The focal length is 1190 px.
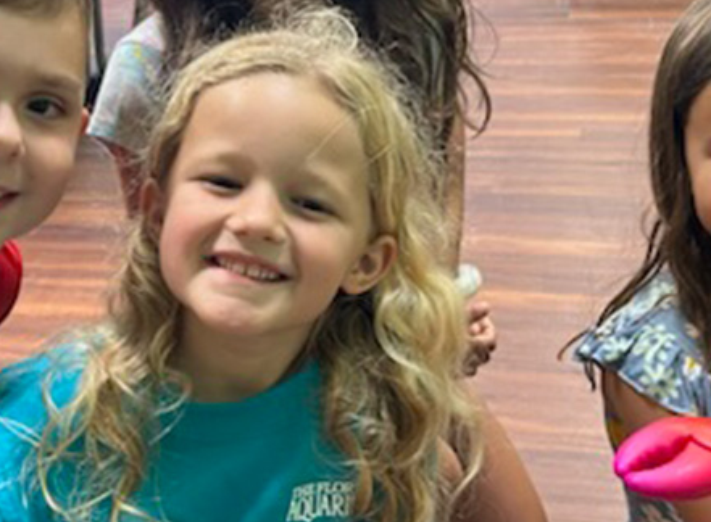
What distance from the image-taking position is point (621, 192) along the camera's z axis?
7.39 feet

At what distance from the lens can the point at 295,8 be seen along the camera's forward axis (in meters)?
1.21

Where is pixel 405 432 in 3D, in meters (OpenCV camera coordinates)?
(0.04, 0.13, 0.92)

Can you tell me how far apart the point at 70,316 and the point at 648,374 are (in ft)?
3.75

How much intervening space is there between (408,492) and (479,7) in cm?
294

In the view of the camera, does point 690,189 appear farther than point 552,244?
No

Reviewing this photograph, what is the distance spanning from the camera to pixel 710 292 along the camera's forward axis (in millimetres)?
1059

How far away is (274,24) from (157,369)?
394 mm

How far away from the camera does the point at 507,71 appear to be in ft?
9.89

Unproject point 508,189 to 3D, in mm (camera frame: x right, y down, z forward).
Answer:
(292, -138, 2298)

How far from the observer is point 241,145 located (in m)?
0.82

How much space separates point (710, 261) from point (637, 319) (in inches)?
3.4

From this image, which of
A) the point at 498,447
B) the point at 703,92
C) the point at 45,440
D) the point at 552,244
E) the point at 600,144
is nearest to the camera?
the point at 45,440

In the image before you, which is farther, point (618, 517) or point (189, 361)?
point (618, 517)

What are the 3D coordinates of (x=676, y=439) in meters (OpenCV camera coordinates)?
(0.22, 0.12, 0.83)

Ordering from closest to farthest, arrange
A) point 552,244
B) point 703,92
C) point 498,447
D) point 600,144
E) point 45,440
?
point 45,440 → point 703,92 → point 498,447 → point 552,244 → point 600,144

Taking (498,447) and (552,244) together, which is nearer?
(498,447)

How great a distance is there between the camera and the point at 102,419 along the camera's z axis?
2.65 feet

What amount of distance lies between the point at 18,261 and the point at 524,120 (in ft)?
5.73

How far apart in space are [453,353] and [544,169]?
148cm

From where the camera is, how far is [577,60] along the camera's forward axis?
306 cm

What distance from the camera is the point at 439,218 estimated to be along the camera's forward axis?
1.03 m

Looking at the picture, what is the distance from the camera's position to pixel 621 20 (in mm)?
3398
